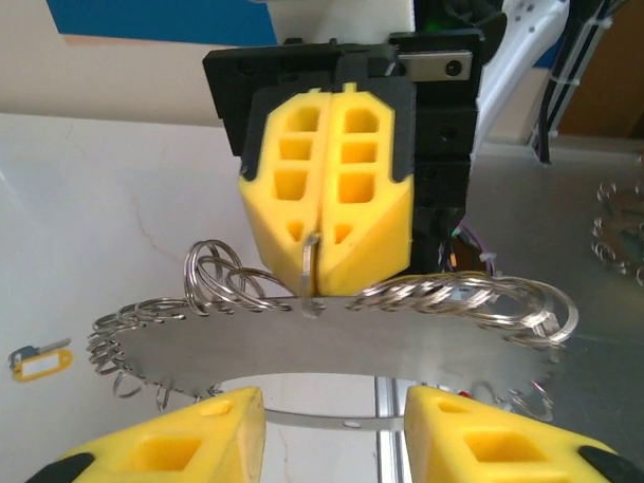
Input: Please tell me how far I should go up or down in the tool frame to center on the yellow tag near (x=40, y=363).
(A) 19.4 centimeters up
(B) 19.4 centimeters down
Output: B
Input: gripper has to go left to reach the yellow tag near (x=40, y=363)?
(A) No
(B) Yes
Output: B
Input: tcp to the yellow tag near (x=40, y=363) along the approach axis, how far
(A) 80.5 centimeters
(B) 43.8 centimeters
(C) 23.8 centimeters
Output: C
